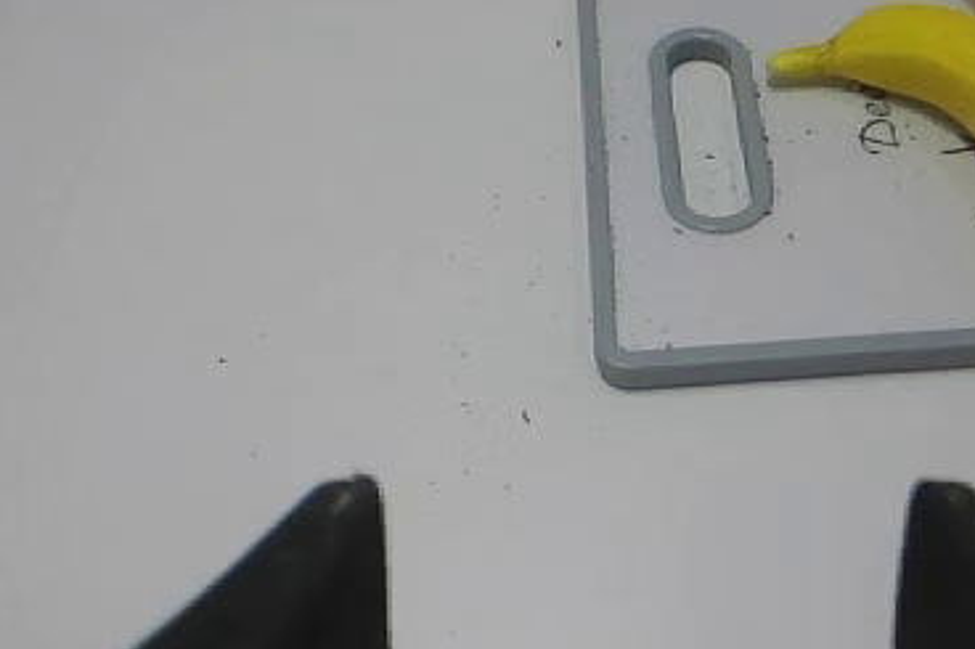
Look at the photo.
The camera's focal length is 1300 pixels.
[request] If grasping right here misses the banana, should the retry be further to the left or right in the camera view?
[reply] right
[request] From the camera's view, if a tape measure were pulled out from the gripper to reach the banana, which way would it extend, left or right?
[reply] right
